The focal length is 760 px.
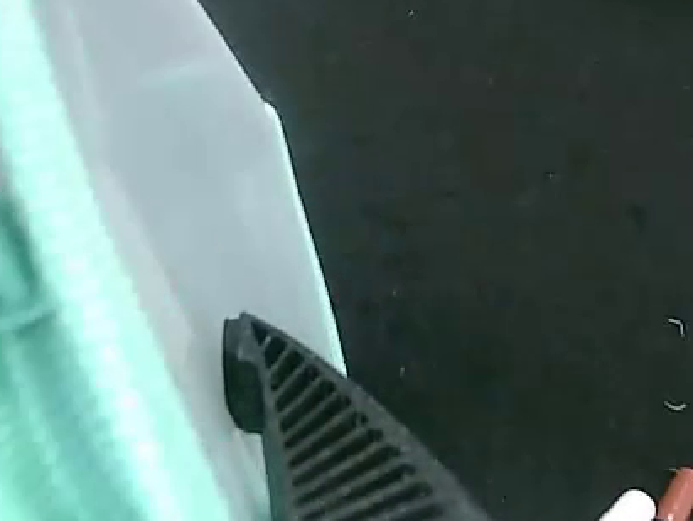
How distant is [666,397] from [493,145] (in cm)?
11.9

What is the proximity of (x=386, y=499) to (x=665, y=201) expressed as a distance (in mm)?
289

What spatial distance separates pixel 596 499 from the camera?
286 mm

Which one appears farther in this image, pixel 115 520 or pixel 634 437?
pixel 634 437

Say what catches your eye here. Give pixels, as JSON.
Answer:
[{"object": "pouch", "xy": [139, 186]}]

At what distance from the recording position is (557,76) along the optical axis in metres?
0.356

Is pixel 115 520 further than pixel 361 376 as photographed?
No

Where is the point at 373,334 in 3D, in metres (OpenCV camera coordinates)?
(0.010, 0.027, 0.285)

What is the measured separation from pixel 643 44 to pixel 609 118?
0.165ft

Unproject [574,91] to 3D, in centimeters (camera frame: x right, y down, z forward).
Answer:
(10.1, -7.6, 35.5)

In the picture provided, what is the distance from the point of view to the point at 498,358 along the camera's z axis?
0.972 ft

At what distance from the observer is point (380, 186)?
0.309 m

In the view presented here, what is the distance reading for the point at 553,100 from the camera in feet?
1.151

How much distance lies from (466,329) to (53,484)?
0.224 meters

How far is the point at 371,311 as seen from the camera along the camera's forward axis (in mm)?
288

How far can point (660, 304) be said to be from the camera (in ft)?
1.068

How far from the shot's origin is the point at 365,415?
0.109 meters
